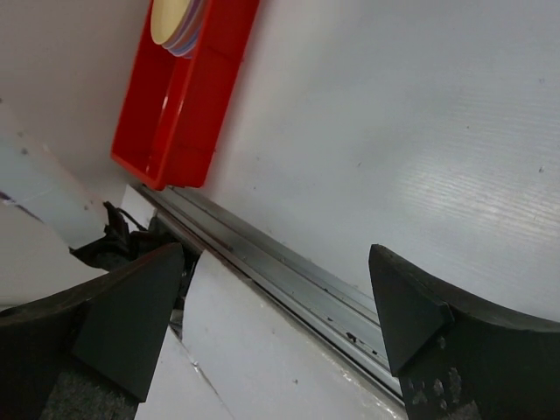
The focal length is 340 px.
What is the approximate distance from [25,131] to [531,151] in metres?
0.463

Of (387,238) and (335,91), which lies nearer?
(387,238)

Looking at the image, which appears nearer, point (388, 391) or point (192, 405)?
point (388, 391)

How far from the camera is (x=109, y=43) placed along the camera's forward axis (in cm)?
69.0

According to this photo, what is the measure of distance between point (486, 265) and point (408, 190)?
84mm

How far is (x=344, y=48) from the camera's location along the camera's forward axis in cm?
36.7

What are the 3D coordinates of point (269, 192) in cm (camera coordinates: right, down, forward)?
(-2.2, -1.9, 42.1)

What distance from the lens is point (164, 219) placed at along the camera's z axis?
2.017ft

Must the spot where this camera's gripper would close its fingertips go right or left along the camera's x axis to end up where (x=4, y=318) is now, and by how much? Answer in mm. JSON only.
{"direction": "left", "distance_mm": 51}

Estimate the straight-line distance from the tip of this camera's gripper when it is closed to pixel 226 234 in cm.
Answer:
35.1

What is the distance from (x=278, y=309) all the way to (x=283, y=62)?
30.5 cm

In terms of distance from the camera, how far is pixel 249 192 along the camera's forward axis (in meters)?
0.451

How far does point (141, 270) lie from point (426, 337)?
0.281ft

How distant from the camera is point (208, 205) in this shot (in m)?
0.538

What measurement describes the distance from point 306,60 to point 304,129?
0.290 ft

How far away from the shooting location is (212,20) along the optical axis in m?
0.461

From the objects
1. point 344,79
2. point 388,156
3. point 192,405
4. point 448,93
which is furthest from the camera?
point 192,405

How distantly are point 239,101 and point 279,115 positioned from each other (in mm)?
104

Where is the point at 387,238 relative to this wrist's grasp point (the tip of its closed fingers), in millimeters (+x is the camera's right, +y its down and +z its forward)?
(91, 7, 145)

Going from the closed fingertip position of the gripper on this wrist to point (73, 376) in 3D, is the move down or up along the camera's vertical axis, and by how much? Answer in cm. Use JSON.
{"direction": "down", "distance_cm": 1.8}

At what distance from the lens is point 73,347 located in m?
0.075

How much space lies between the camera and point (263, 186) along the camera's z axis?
43.1cm

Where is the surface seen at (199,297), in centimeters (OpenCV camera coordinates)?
(-12.6, 12.7, 48.7)

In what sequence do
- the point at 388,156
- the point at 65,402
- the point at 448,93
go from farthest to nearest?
the point at 388,156
the point at 448,93
the point at 65,402

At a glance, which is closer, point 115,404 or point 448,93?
point 115,404

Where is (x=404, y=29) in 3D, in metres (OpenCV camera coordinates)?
(0.108, -0.165, 0.315)

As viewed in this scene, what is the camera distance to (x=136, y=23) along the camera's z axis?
27.91 inches
